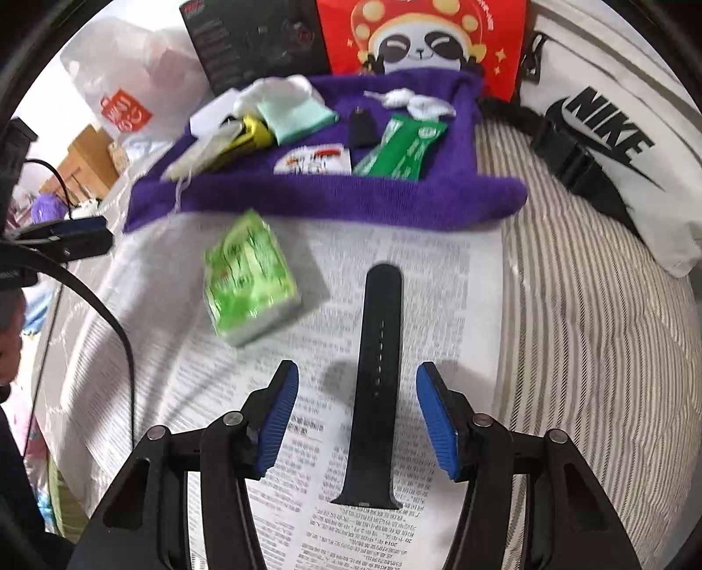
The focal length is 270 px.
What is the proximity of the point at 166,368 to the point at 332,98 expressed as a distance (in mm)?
334

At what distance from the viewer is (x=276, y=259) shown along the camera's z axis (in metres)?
0.149

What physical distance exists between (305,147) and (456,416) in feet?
0.781

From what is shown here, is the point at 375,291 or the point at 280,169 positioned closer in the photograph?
the point at 375,291

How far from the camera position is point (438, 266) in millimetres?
157

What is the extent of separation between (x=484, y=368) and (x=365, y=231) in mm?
112

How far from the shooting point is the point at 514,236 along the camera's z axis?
0.531 feet

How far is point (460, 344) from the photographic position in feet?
0.441

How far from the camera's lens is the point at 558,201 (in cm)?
17.3

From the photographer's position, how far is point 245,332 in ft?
0.470

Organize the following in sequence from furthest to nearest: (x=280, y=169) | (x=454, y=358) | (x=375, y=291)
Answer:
(x=280, y=169) > (x=375, y=291) > (x=454, y=358)

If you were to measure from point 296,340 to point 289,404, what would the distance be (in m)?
0.052

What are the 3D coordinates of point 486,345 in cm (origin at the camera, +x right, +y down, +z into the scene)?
(7.0, 2.5, 13.2)

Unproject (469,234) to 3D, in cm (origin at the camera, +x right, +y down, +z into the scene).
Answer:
(7.4, -4.2, 16.3)

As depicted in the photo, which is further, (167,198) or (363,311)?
(167,198)

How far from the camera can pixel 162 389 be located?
0.473ft

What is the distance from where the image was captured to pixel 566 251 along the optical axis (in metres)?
0.151

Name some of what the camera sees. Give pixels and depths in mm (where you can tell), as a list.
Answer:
- striped bed (592, 329)
- green tissue pack (248, 281): 143 mm
- black strap (375, 386): 131 mm
